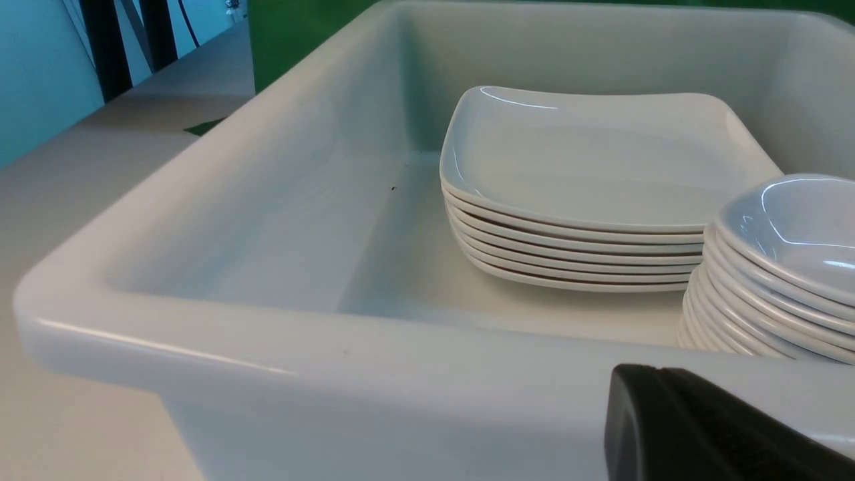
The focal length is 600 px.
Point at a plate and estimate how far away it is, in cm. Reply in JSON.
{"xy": [598, 162], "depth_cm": 49.3}
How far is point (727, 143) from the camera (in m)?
0.493
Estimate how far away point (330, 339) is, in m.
0.167
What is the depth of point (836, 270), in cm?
30.9
